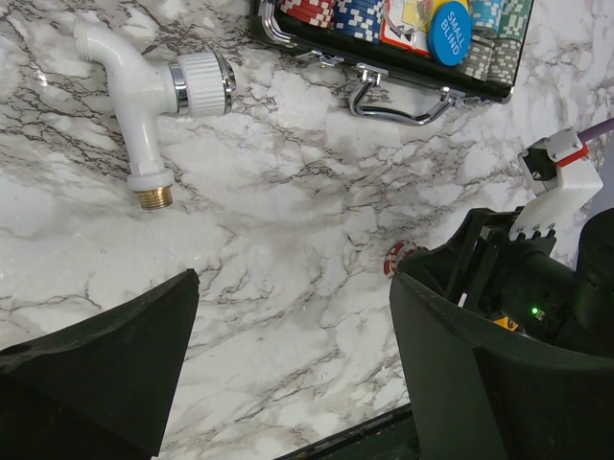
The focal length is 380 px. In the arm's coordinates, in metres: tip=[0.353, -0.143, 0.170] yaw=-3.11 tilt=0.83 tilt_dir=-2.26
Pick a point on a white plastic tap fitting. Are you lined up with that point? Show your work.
White plastic tap fitting: pixel (144, 96)
Going straight down, the gripper lands at: (176, 212)
Error right in the picture: about -0.020 m
Error up in the picture: about 0.076 m
Picture right, in the arm's axes = (cos(yaw), sin(yaw)) = (cos(-3.11), sin(-3.11)) = (-1.000, -0.032)
Picture up, in the arm's axes = (-sin(yaw), cos(yaw)) = (0.032, -1.000)
Move = error right * picture right + error up * picture up = -0.020 * (-1.000, -0.032) + 0.076 * (0.032, -1.000) = (0.022, -0.075) m
New position = tip + move = (0.353, -0.143) + (0.022, -0.075) = (0.375, -0.218) m
Length of the move = sqrt(0.022^2 + (-0.075)^2) = 0.078 m
Lined up (within 0.02 m)? 0.078 >= 0.02, so no
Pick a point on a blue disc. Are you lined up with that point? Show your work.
Blue disc: pixel (448, 31)
Going straight down, the gripper lands at: (176, 212)
Error right in the picture: about 0.226 m
Error up in the picture: about 0.136 m
Picture right, in the arm's axes = (cos(yaw), sin(yaw)) = (cos(-3.11), sin(-3.11)) = (-1.000, -0.032)
Picture up, in the arm's axes = (-sin(yaw), cos(yaw)) = (0.032, -1.000)
Move = error right * picture right + error up * picture up = 0.226 * (-1.000, -0.032) + 0.136 * (0.032, -1.000) = (-0.222, -0.143) m
New position = tip + move = (0.353, -0.143) + (-0.222, -0.143) = (0.131, -0.286) m
Length of the move = sqrt((-0.222)^2 + (-0.143)^2) = 0.264 m
Lined up (within 0.02 m)? 0.264 >= 0.02, so no
